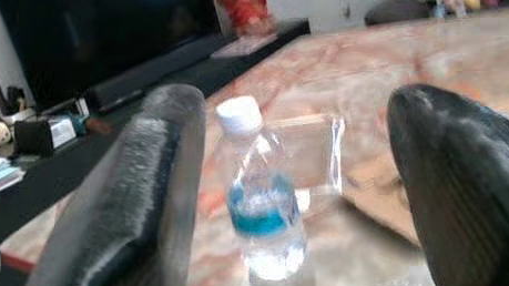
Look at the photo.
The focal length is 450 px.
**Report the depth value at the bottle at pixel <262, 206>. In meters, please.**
0.301 meters.

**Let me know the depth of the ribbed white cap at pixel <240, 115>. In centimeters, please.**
28.6 centimeters.

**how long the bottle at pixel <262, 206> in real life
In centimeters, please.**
13.5 centimeters.

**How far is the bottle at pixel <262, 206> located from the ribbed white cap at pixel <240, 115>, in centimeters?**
6.4 centimeters.

